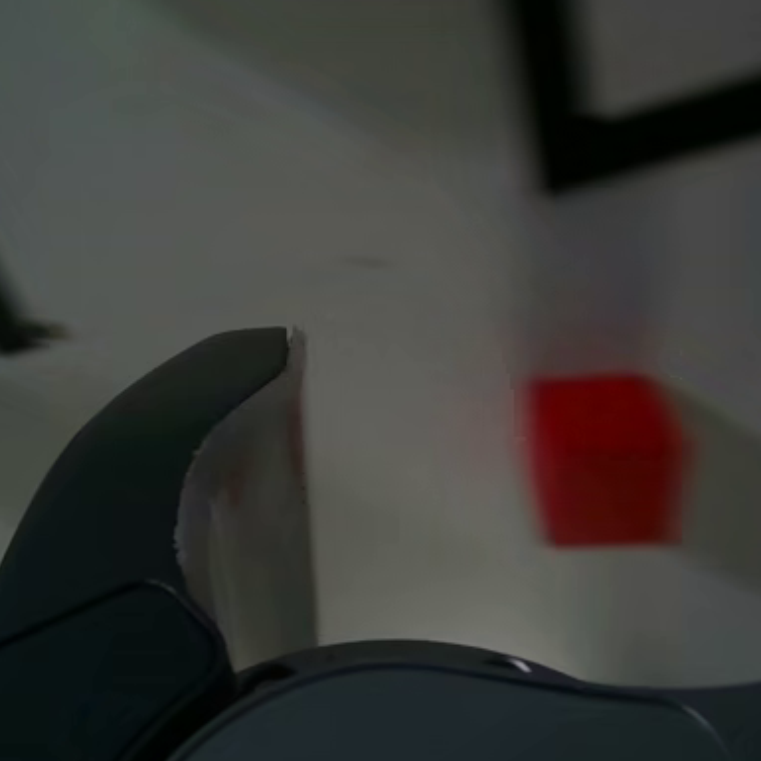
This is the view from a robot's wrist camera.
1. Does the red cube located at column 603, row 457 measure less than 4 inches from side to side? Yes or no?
Yes.
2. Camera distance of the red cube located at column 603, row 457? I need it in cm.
21.8
